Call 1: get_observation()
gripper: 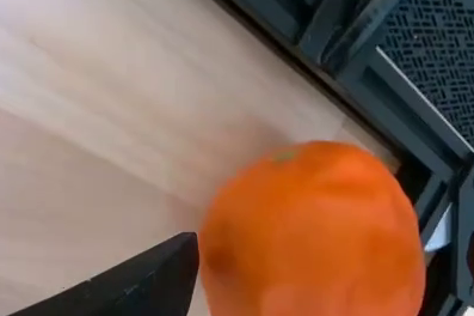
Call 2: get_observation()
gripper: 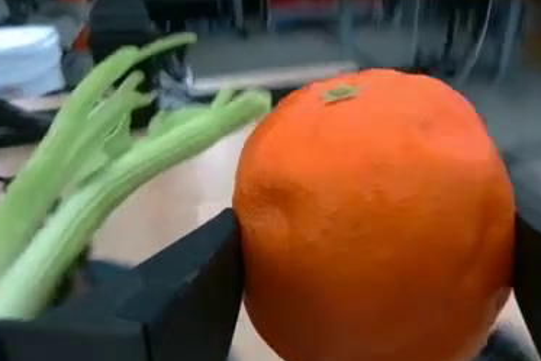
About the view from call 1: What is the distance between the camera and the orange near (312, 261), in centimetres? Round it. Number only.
11
